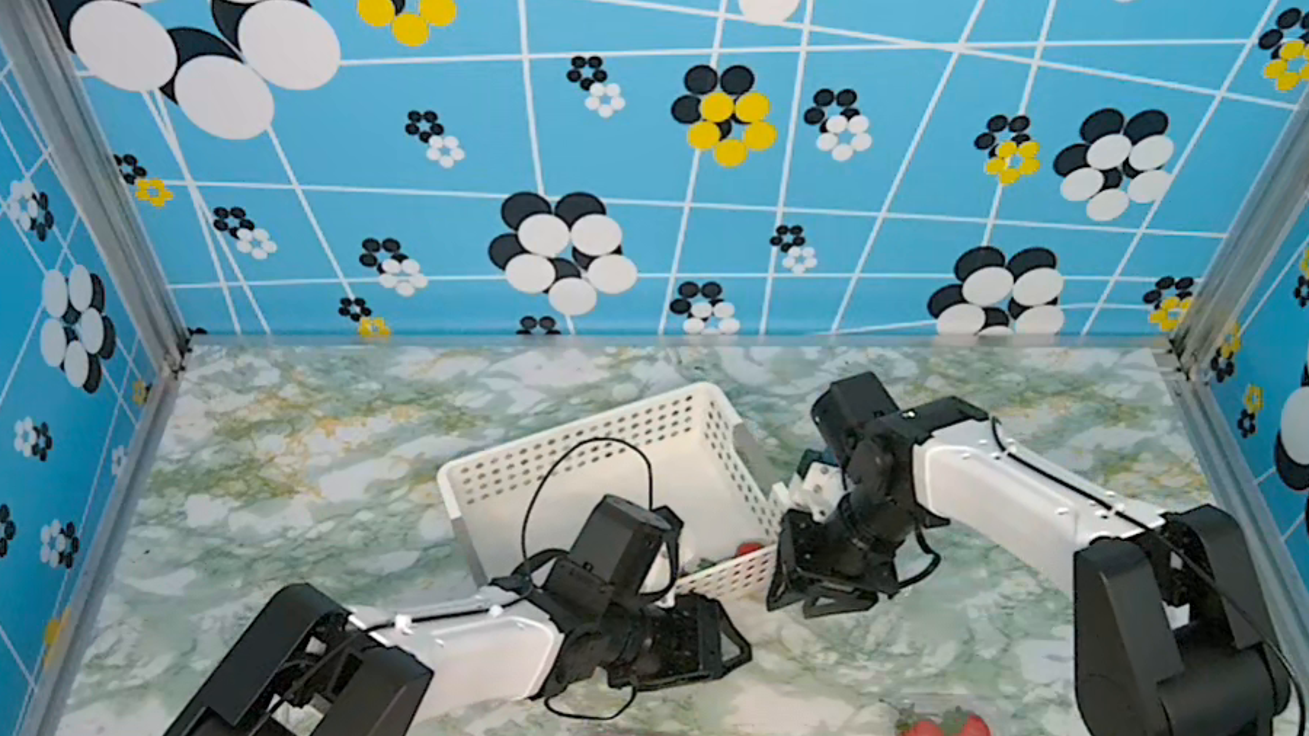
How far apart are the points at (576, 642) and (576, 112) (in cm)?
55.2
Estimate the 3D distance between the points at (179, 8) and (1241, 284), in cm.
110.6
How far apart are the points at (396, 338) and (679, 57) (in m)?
0.470
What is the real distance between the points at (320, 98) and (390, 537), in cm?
42.9
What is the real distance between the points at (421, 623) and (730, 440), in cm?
53.7
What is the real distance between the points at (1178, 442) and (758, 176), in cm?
53.1
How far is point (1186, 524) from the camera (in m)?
0.582
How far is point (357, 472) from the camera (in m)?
1.123
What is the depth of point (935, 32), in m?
0.975
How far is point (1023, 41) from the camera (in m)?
0.990
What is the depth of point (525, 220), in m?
1.146
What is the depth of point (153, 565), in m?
1.050
